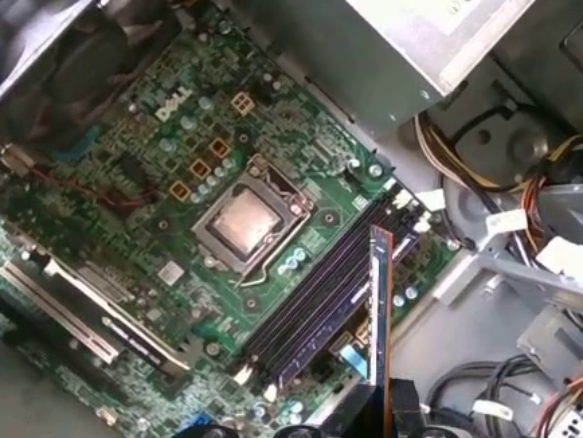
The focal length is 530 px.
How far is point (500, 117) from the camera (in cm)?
36.9
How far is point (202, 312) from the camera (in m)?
0.34
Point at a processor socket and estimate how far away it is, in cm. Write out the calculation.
Pixel: (262, 207)
Edges: (215, 257), (287, 180)
Apparent size = sqrt((287 - 215)^2 + (257 - 180)^2) = 105 px
Real size: about 6.7 cm
Distance = focal length * real size / apparent size = 530 * 6.7 / 105 = 33.8 cm
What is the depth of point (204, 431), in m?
0.11
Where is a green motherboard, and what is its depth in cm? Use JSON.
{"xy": [215, 187], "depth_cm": 34.0}
